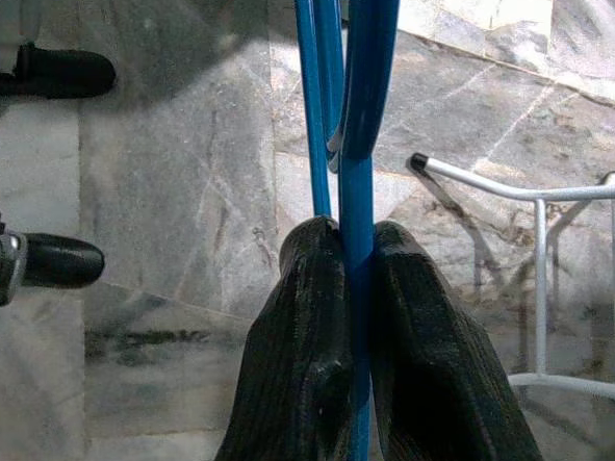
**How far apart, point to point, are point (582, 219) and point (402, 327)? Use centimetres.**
~112.3 centimetres

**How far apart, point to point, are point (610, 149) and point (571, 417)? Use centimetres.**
~65.3 centimetres

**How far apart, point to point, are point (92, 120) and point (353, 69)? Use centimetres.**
~70.7 centimetres

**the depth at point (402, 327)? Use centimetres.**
~6.4 centimetres

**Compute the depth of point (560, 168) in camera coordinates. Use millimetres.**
~977 millimetres

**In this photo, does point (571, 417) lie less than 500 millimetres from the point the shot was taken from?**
no

